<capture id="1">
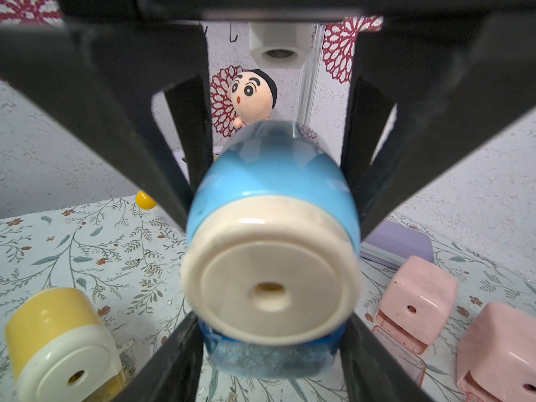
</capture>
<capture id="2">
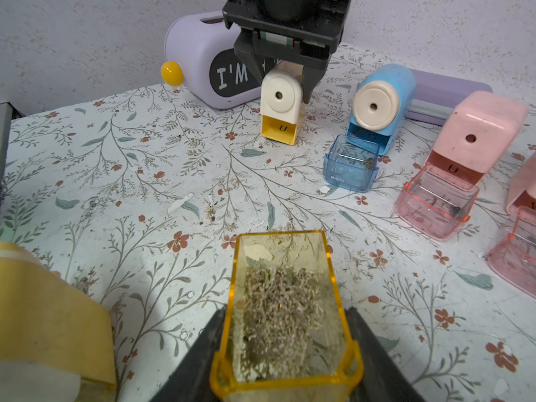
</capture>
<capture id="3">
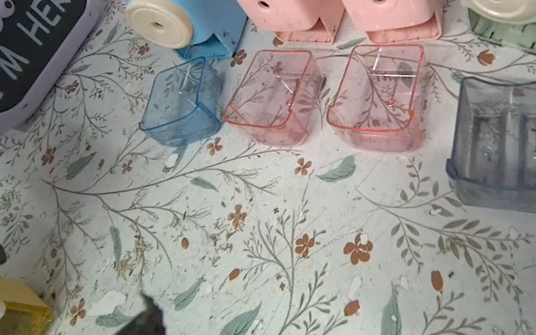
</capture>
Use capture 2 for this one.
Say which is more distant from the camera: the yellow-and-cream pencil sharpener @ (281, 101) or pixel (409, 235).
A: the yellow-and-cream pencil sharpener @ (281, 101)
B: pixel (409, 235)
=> A: the yellow-and-cream pencil sharpener @ (281, 101)
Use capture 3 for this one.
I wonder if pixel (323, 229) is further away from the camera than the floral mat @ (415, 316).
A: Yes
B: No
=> A: Yes
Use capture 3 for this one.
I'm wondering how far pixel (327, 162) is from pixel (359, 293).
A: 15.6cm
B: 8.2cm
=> B: 8.2cm
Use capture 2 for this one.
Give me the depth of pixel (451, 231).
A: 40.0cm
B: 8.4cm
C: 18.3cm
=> C: 18.3cm
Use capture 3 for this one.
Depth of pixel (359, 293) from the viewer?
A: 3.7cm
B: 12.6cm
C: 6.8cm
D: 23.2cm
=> D: 23.2cm
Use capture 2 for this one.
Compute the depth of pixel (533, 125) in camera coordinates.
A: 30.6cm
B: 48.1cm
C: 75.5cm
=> A: 30.6cm
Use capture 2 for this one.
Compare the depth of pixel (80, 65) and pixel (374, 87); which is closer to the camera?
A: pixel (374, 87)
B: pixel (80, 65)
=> A: pixel (374, 87)
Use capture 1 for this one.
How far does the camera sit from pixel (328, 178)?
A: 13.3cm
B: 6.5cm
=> B: 6.5cm
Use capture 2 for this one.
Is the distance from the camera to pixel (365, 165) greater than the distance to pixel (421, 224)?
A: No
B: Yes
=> B: Yes
